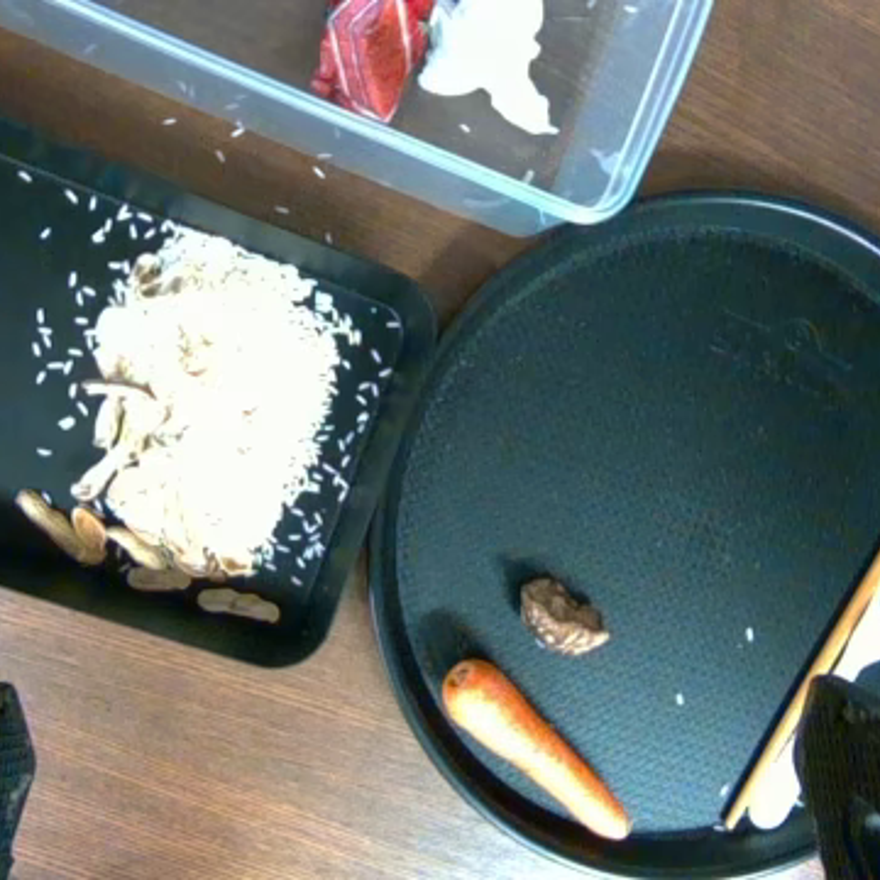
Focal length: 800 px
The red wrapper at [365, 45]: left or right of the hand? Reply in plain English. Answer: With the gripper as reference, the red wrapper at [365, 45] sits to the left.
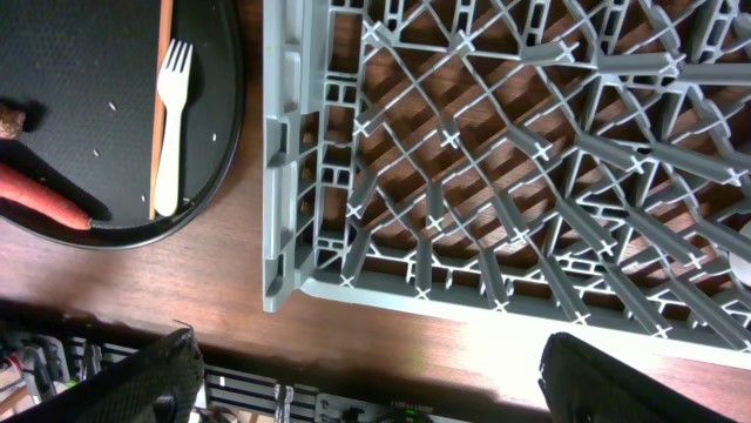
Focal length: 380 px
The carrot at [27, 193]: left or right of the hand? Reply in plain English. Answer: With the gripper as reference, the carrot at [27, 193] sits to the left.
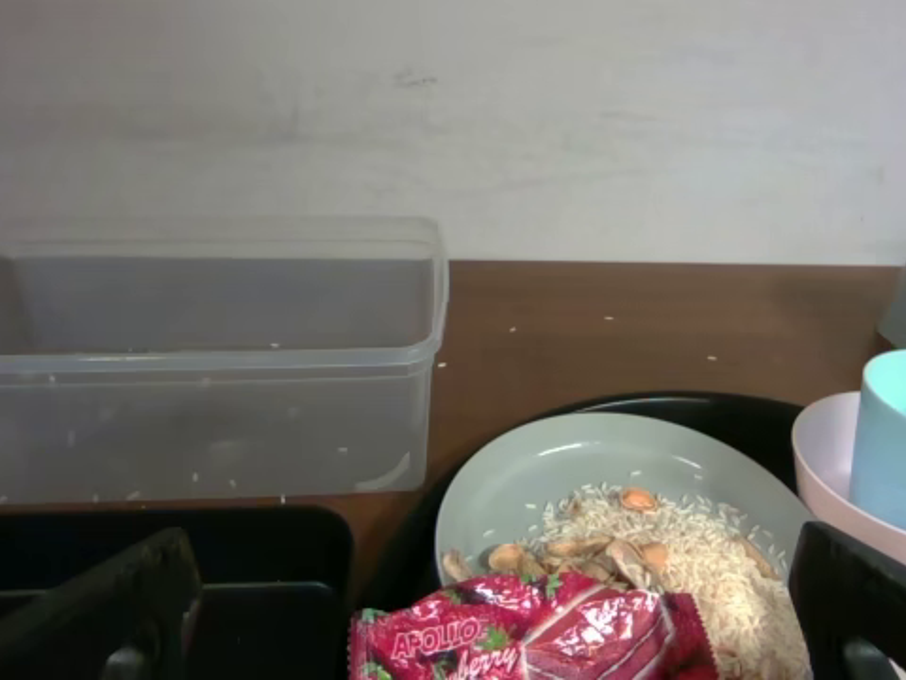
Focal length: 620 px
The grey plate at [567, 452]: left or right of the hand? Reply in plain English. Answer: With the gripper as reference, the grey plate at [567, 452] sits to the right.
